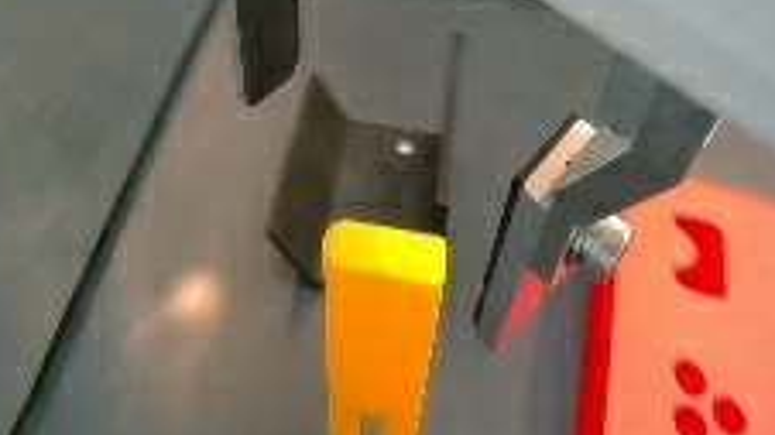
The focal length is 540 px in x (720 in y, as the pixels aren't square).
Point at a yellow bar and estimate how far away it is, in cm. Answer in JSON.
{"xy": [385, 286], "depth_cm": 17.2}
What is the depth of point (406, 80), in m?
0.445
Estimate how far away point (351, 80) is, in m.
0.446
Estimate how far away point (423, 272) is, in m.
0.168
